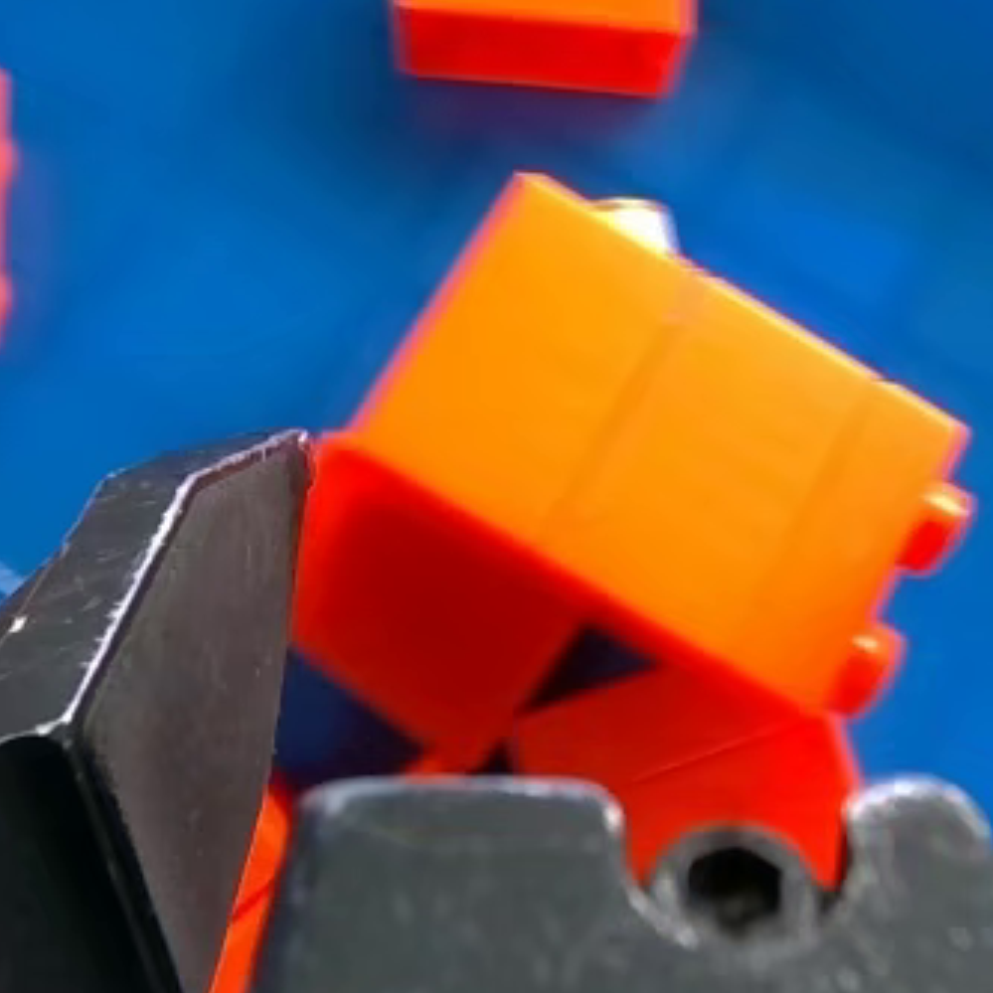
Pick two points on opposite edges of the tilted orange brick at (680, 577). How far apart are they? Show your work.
Physical size ~ 5.2 cm
Edges: (370, 392), (872, 692)
Size in the image = sqrt((872 - 370)**2 + (692 - 392)**2) = 585 px
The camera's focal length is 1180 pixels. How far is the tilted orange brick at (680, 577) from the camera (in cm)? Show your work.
Distance = focal length * physical size / size in the image = 1180 * 5.2 / 585 = 10.5 cm
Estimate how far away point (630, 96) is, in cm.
14.4
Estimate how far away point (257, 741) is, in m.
0.087
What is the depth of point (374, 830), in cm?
5.3
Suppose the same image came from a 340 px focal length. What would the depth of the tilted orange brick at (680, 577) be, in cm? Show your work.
Distance = focal length * physical size / size in the image = 340 * 5.2 / 585 = 3.0 cm
